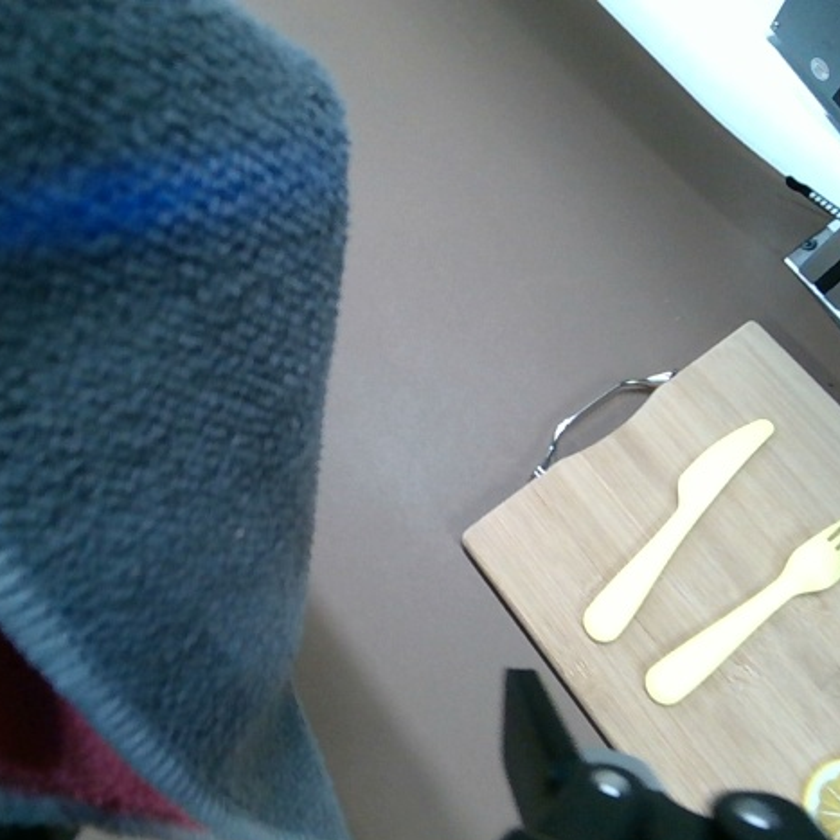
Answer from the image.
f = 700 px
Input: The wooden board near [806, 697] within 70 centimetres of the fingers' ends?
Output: yes
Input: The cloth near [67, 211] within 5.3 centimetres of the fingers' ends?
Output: no
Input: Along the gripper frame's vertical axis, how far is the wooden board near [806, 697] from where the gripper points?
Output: 11.3 centimetres down
